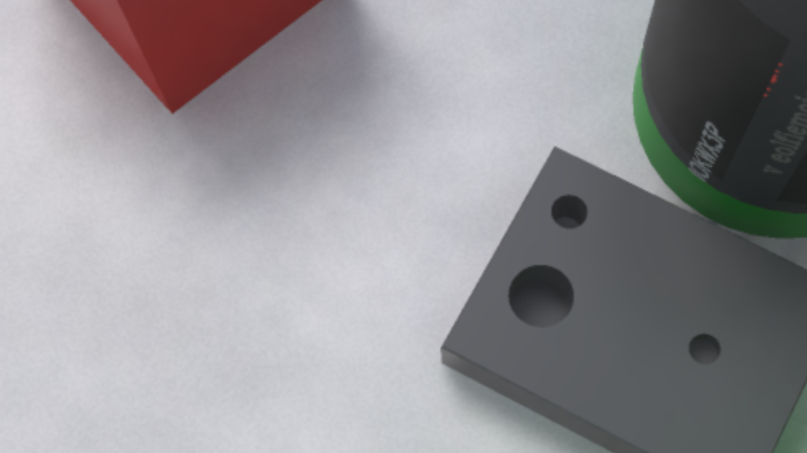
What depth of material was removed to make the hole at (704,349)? 4 millimeters
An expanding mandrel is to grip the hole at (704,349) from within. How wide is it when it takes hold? 6 millimeters
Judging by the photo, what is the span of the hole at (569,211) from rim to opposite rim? 8 millimeters
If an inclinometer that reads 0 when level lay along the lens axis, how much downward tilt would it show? 69°
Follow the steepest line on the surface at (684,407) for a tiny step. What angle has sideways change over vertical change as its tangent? 90°
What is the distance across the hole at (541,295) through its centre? 13 millimeters
